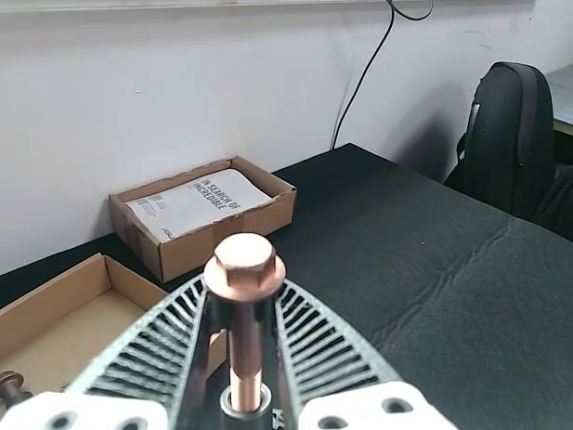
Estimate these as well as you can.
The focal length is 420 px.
* **farther one between the spot at pixel column 269, row 256 and the spot at pixel column 473, row 313:** spot at pixel column 473, row 313
* **the copper bolt at column 245, row 330 vs the spot at pixel column 371, row 167 nearer:** copper bolt at column 245, row 330
* **3D dist the copper bolt at column 245, row 330 to the spot at pixel column 473, row 313 (cm):** 42.4
* **depth of the spot at pixel column 347, row 216 (cm):** 60.0
